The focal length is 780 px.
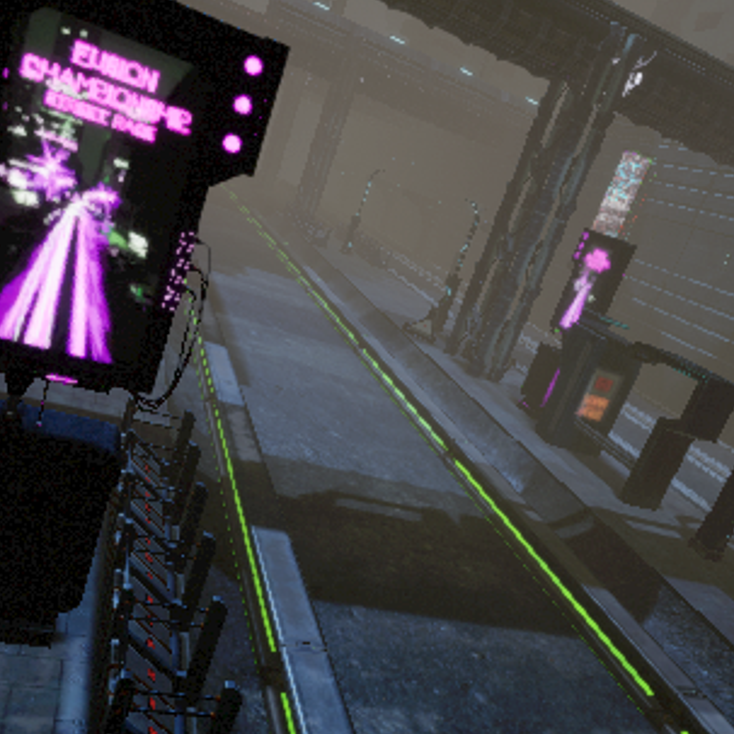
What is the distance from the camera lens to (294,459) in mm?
17691

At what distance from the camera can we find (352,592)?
12897 millimetres

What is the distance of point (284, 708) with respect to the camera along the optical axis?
9.25m

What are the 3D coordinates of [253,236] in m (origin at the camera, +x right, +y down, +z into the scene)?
(-7.43, -8.36, 52.03)

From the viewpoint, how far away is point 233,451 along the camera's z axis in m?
15.0

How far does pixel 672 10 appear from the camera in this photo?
7050 centimetres

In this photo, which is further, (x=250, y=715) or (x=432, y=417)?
(x=432, y=417)

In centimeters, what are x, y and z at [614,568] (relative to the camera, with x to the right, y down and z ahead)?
(538, 441, 1644)

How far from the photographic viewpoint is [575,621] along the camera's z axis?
1443 cm

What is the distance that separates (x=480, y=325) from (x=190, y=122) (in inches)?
890

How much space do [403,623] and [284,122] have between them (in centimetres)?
7291

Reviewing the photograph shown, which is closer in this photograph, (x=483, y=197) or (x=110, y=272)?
(x=110, y=272)

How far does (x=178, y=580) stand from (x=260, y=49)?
6.19 metres

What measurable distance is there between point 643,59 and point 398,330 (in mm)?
12968

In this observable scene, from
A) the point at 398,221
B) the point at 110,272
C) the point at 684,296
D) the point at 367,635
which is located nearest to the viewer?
the point at 110,272

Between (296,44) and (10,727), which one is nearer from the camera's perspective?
(10,727)

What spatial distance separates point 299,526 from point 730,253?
98.0 feet

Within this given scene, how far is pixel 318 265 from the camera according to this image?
1783 inches

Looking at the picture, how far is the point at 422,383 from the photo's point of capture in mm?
27444

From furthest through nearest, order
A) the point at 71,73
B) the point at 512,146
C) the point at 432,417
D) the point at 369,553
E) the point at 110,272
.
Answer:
the point at 512,146, the point at 432,417, the point at 369,553, the point at 110,272, the point at 71,73

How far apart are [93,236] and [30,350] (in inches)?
45.0

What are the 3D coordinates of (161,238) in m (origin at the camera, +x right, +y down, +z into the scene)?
(-1.78, -1.09, 6.89)

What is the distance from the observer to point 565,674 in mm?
12675
